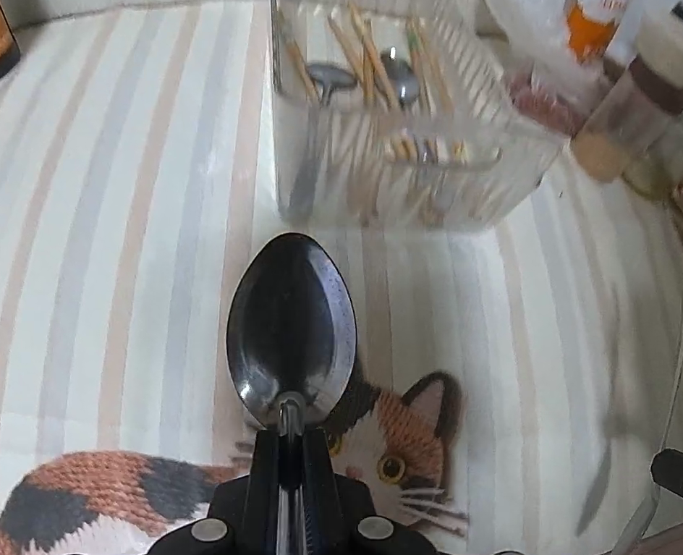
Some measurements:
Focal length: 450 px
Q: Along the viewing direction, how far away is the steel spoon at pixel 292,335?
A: 12.5 centimetres.
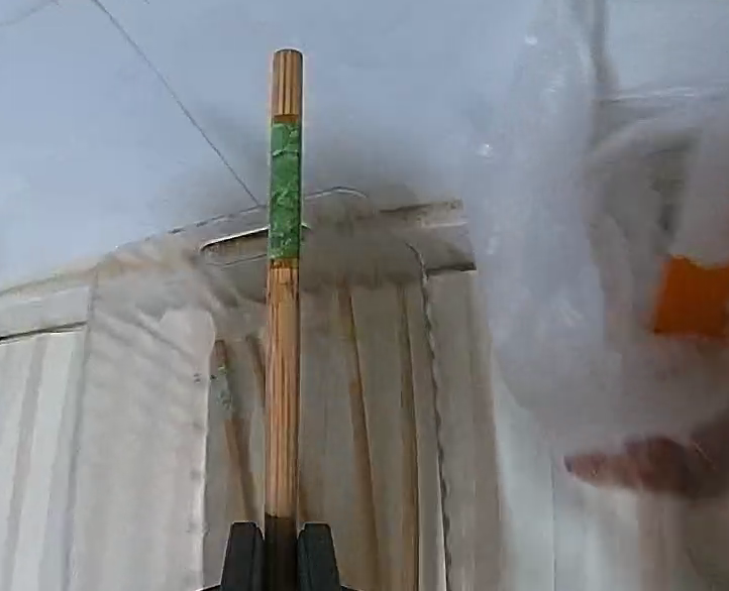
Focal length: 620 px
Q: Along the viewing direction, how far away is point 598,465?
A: 28.3 centimetres.
